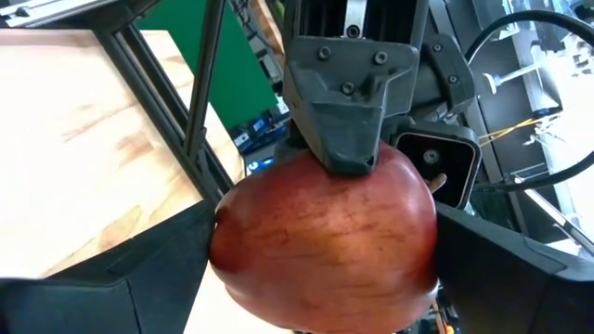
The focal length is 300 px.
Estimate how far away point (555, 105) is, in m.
3.080
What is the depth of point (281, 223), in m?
0.086
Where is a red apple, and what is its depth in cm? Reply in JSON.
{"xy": [322, 246], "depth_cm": 8.3}
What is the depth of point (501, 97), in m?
3.364
